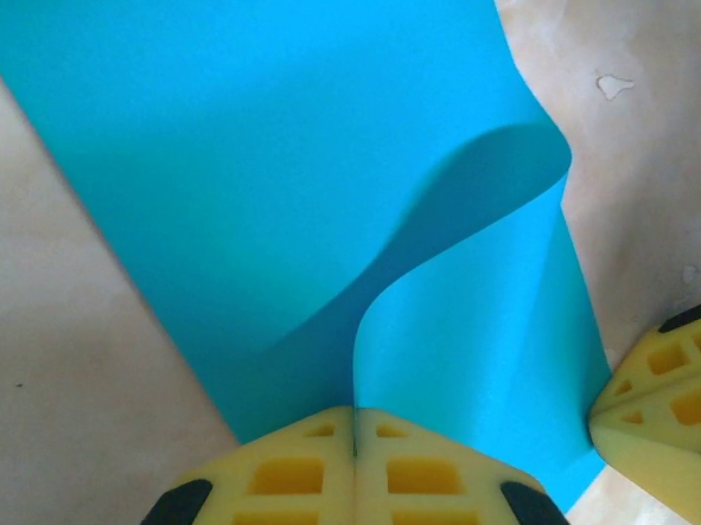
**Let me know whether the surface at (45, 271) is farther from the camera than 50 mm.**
Yes

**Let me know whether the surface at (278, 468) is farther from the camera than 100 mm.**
No

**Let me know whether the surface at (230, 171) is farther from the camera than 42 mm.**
Yes

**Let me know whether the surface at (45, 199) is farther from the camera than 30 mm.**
Yes

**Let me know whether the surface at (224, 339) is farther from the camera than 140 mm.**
No

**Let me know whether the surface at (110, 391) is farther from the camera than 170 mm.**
No

